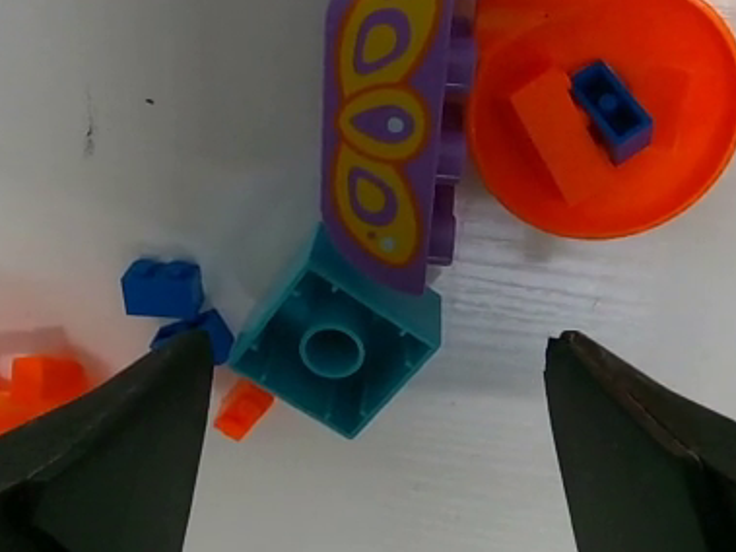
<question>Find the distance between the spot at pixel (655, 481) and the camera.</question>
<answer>3.6 inches.</answer>
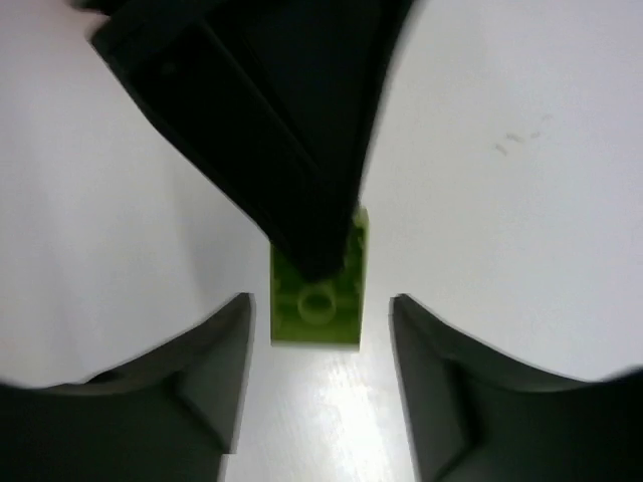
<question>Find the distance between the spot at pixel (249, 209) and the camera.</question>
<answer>4.5 inches.</answer>
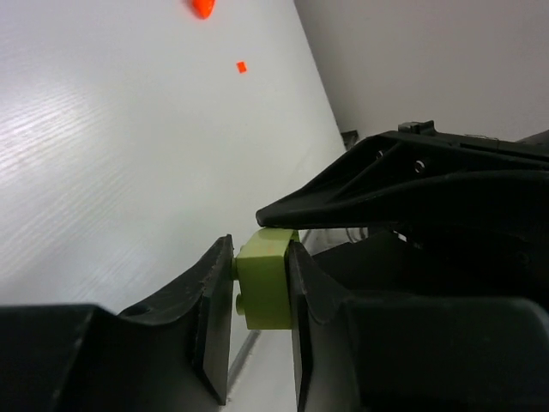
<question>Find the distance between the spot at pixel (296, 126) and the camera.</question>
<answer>25.3 inches.</answer>
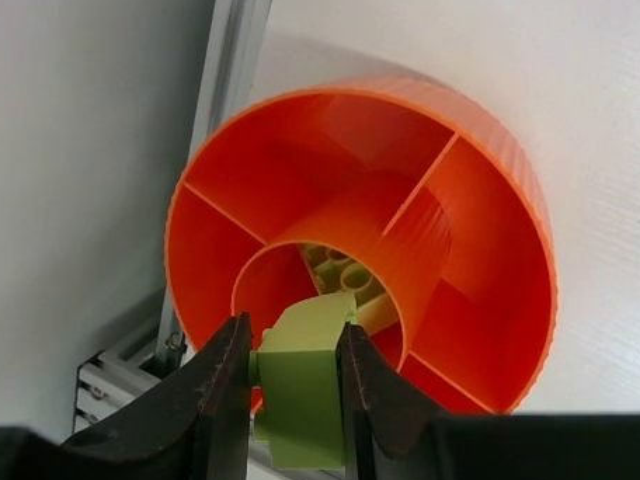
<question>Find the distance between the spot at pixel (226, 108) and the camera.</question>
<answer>13.5 inches.</answer>
